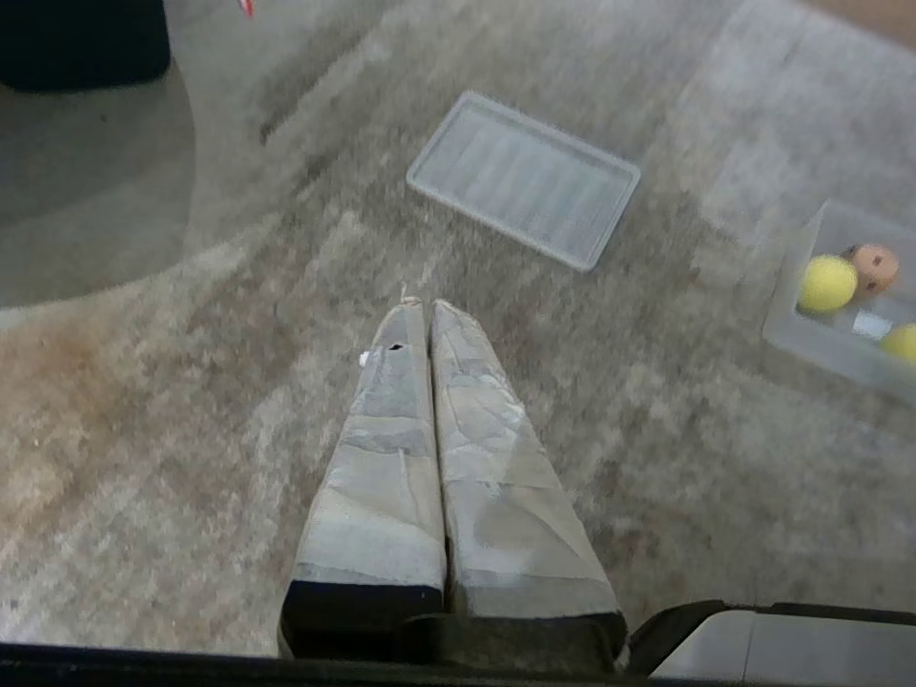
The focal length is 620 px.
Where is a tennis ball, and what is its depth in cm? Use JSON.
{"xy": [830, 278], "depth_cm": 70.1}
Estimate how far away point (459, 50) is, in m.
0.904
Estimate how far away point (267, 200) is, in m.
0.800
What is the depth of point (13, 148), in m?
0.830
